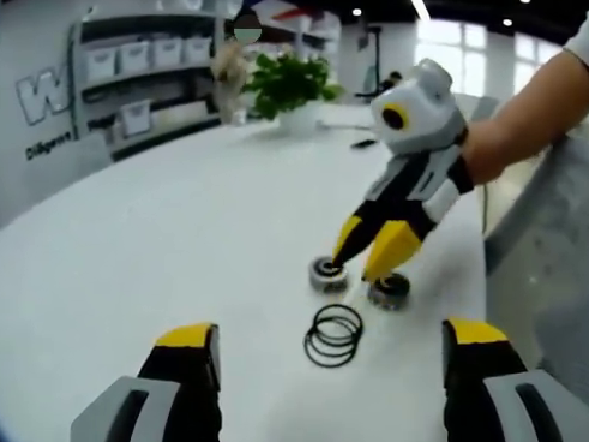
1. Point (304,341) nearer to the lens than point (160,67)? Reply YES or NO.
YES
2. I need to know which is nearer the camera, point (137,254) or point (156,99).
Point (137,254)
3. Determine whether point (446,184) is located at a distance greater than 40 cm from the camera. Reply YES or NO.
NO
4. Distance between point (304,341) and point (160,67) please
241.2 cm
5. Given point (353,381) and point (244,157), return the one farther from the camera.
Point (244,157)
